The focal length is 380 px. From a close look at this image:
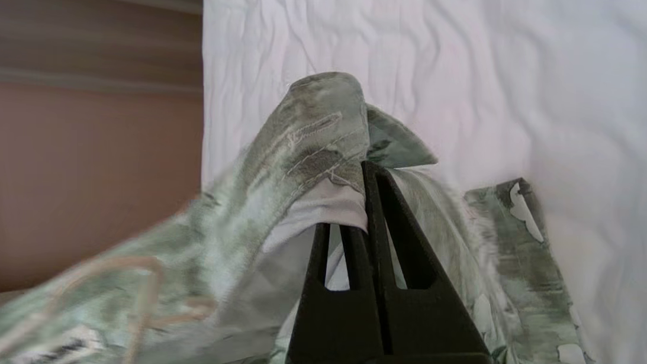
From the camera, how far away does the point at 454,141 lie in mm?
354

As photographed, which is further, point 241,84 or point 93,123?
point 93,123

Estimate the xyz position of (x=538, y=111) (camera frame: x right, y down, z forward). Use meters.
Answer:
(0.165, -0.054, 0.291)

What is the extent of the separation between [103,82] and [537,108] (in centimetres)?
157.3

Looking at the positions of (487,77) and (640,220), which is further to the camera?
(487,77)

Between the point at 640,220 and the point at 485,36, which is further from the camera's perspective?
the point at 485,36

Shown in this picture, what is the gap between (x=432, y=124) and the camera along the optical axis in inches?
14.80

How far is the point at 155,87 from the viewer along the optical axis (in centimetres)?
156.1

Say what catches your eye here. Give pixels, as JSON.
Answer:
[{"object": "hanger wire", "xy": [154, 279]}]

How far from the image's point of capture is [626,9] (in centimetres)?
24.4

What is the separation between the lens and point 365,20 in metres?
0.46

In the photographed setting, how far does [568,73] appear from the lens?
273 millimetres

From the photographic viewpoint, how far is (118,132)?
1.53 meters

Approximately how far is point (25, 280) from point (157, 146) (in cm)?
71.7

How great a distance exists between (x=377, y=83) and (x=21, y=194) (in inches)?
60.39

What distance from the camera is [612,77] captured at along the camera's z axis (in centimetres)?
25.0

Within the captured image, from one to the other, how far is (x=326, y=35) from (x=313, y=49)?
0.118ft

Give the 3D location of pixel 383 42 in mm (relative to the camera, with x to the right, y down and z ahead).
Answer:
(68, -157, 433)
